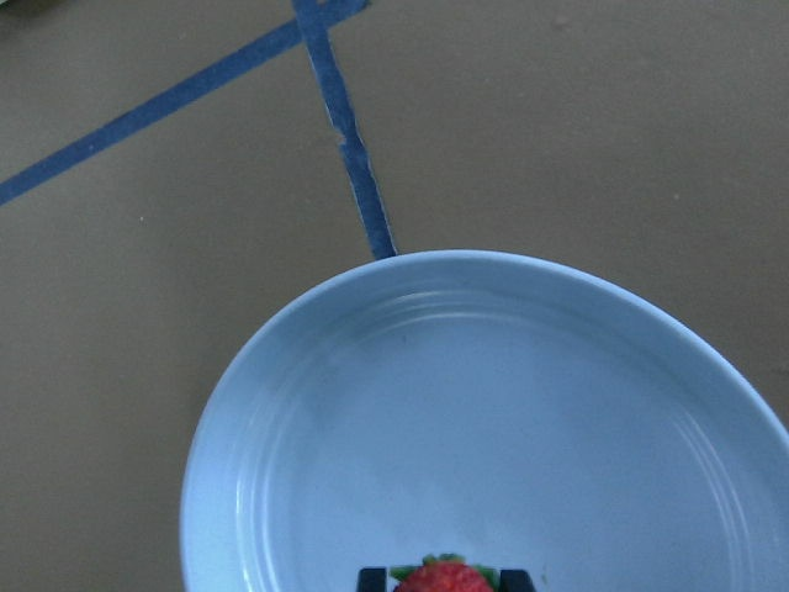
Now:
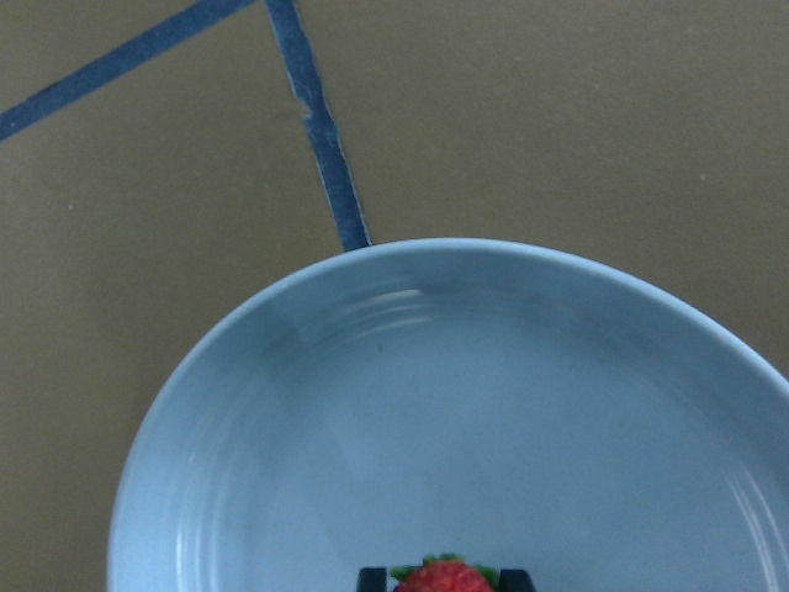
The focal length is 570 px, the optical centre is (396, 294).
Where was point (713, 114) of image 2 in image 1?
[685, 142]
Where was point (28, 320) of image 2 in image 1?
[106, 314]
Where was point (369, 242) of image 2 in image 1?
[394, 250]
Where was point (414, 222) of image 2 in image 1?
[433, 233]
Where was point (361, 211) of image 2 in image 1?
[388, 223]
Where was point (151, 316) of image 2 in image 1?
[210, 311]
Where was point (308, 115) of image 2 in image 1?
[343, 141]
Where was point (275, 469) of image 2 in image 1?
[316, 440]
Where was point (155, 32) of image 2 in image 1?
[213, 69]
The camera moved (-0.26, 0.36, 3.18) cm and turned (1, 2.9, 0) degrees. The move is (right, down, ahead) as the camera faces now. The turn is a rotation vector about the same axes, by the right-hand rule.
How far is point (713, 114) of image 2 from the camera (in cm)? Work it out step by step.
Match in image 1: (685, 142)
Lens distortion: small
Corrected for the turn = (685, 142) rotated by (-1, -2.9, 0) degrees = (648, 156)
Shift in x = 648 − 713 = -65 px
Pixels from centre = 648 − 396 = 252 px
Depth = (focal length × move right − pixels from centre × move ahead) ÷ shift = (570 × (-0.26) − 252 × 3.18) ÷ (-65) = (-148.2 − 801.36) ÷ (-65) = -949.56 ÷ (-65) = 14.6 cm
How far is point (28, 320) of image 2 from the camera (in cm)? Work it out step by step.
Match in image 1: (106, 314)
Lens distortion: small
Corrected for the turn = (106, 314) rotated by (-1, -2.9, 0) degrees = (68, 325)
Shift in x = 68 − 28 = 40 px
Pixels from centre = 68 − 396 = -328 px
Depth = (focal length × move right − pixels from centre × move ahead) ÷ shift = (570 × (-0.26) − (-328) × 3.18) ÷ 40 = (-148.2 − (-1043.04)) ÷ 40 = 894.84 ÷ 40 = 22.4 cm
